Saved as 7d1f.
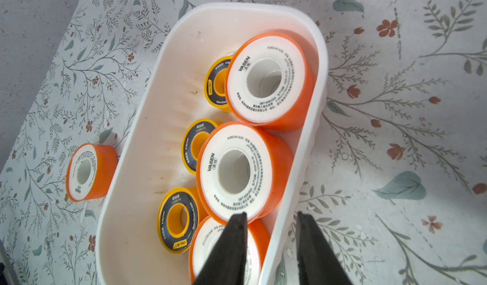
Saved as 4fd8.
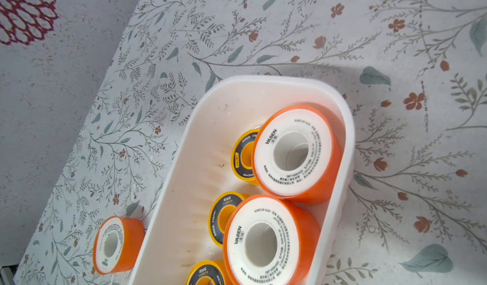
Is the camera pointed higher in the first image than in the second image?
no
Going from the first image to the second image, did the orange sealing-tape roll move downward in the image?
yes
